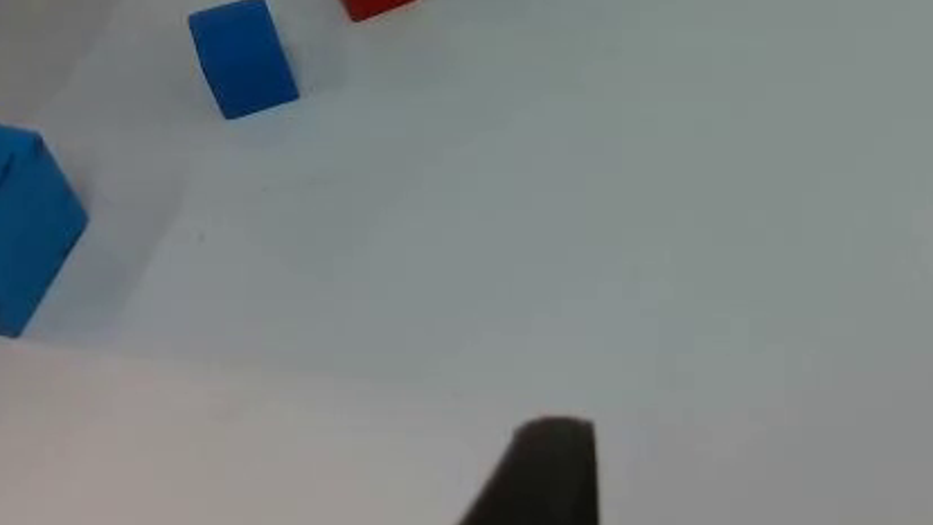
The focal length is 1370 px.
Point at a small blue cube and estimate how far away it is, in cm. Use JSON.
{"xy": [235, 34], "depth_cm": 49.9}
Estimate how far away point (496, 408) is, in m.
0.431
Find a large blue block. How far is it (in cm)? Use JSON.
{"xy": [10, 212], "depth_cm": 43.7}
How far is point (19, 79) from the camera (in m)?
0.526
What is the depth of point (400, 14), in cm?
54.5
